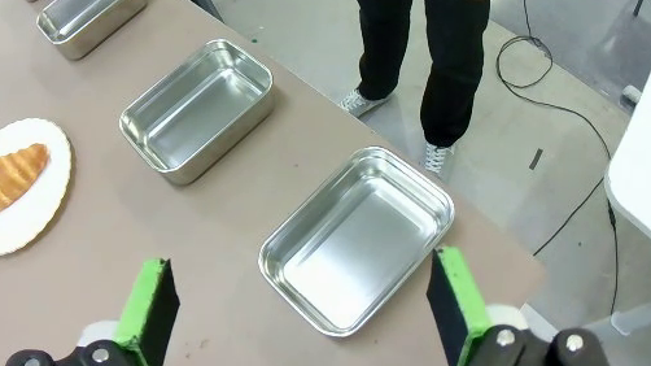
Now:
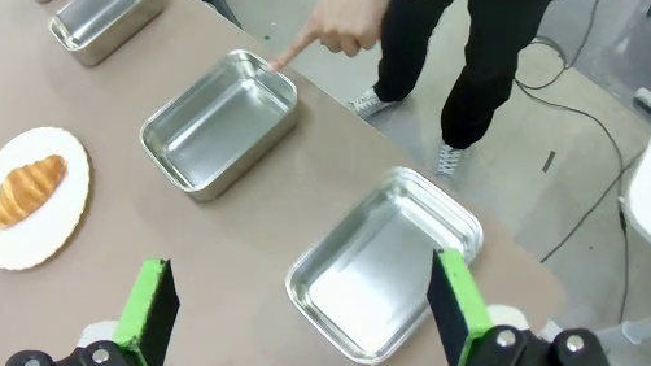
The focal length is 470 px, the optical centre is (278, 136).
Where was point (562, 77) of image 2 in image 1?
[548, 76]
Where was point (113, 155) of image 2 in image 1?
[95, 142]
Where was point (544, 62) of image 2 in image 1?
[530, 62]
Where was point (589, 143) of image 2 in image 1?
[576, 140]
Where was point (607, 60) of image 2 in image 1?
[594, 59]
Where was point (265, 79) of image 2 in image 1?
[243, 68]
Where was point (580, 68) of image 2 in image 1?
[567, 66]
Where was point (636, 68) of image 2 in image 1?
[623, 66]
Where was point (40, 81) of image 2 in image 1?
[27, 74]
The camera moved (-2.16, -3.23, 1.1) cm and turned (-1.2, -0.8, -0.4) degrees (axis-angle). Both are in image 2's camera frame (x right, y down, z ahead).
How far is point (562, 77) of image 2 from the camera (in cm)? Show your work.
Same point in image 1: (548, 76)
Lens distortion: too large to triangulate
Depth ~ 152.4 cm
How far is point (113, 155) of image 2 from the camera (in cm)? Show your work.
Same point in image 1: (95, 142)
Lens distortion: too large to triangulate
Depth ~ 63.0 cm
